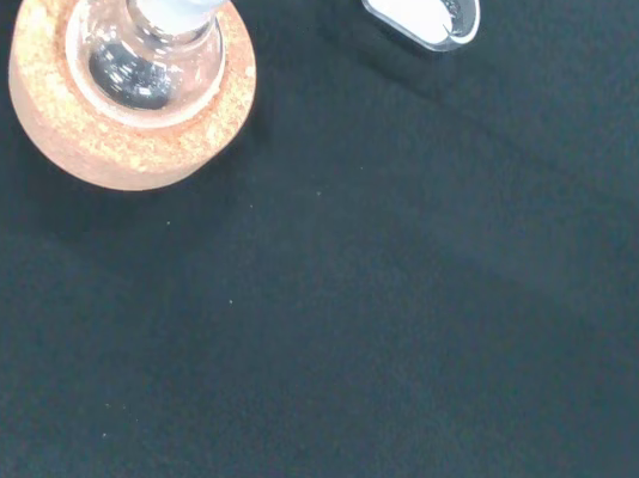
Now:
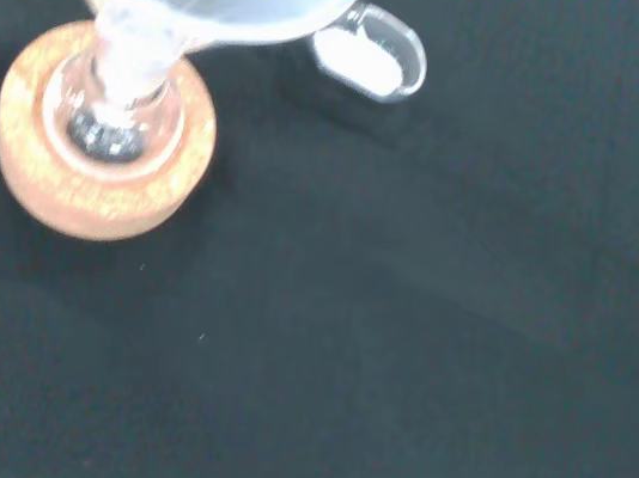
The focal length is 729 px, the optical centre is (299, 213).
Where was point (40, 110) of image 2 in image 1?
[62, 43]
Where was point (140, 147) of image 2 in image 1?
[175, 91]
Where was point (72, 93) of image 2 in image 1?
[99, 26]
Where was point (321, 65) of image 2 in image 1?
[368, 5]
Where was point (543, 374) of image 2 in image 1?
[582, 352]
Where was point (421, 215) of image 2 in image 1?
[465, 178]
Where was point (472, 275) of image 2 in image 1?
[514, 245]
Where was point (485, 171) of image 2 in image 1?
[533, 132]
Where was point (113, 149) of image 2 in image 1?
[144, 93]
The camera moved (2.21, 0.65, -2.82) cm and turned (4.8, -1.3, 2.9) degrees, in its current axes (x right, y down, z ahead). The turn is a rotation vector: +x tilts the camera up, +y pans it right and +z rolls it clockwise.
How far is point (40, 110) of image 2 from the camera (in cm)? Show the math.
Match in image 1: (62, 43)
Lens distortion: small
With the camera's turn undone = (62, 43) rotated by (-4.8, 1.3, -2.9) degrees = (77, 119)
Parallax in x = 77 - 40 = 37 px
Pixels from centre = 77 - 299 = -222 px
Depth = (focal length * move right - pixels from centre * move ahead) / parallax = (729 * 2.21 - (-222) * (-2.82)) / 37 = (1611.09 - 626.04) / 37 = 985.05 / 37 = 26.6 cm
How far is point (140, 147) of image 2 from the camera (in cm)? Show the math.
Match in image 1: (175, 91)
Lens distortion: small
With the camera's turn undone = (175, 91) rotated by (-4.8, 1.3, -2.9) degrees = (189, 159)
Parallax in x = 189 - 140 = 49 px
Pixels from centre = 189 - 299 = -110 px
Depth = (focal length * move right - pixels from centre * move ahead) / parallax = (729 * 2.21 - (-110) * (-2.82)) / 49 = (1611.09 - 310.2) / 49 = 1300.89 / 49 = 26.5 cm
